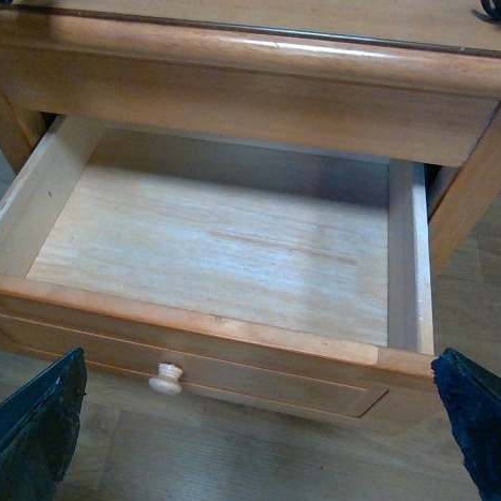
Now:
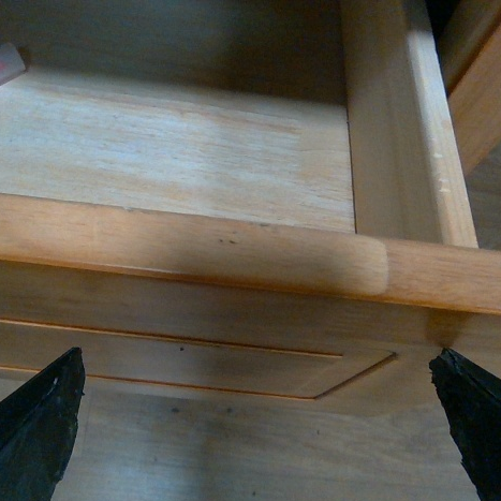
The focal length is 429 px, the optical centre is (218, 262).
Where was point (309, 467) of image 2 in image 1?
[363, 454]
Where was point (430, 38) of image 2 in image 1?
[424, 187]
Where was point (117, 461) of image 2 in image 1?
[225, 433]
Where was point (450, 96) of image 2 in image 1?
[435, 213]
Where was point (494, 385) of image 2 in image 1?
on the gripper
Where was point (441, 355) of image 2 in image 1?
on the gripper
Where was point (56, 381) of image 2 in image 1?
on the gripper
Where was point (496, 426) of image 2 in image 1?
on the gripper
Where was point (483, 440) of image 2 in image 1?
on the gripper
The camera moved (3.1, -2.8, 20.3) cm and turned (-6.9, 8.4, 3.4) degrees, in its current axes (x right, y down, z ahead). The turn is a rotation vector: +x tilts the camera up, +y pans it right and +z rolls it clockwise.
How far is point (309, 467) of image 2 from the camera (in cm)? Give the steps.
In image 1: (363, 454)
Lens distortion: small
With the camera's turn undone = (363, 454) rotated by (6.9, -8.4, -3.4) degrees = (300, 383)
Disparity in y = 383 - 467 = -84 px
Pixels from centre = 383 - 262 = 121 px
Depth = (focal length · move down - pixels from centre · move ahead) / disparity = (429 · (-2.8) - 121 · 20.3) / (-84) = (-1201.2 - 2456.3) / (-84) = -3657.5 / (-84) = 43.5 cm
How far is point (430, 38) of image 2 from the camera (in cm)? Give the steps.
In image 1: (424, 187)
Lens distortion: small
With the camera's turn undone = (424, 187) rotated by (6.9, -8.4, -3.4) degrees = (350, 128)
Disparity in y = 128 - 38 = 90 px
Pixels from centre = 128 - 262 = -134 px
Depth = (focal length · move down - pixels from centre · move ahead) / disparity = (429 · (-2.8) - (-134) · 20.3) / 90 = (-1201.2 - (-2720.2)) / 90 = 1519 / 90 = 16.9 cm
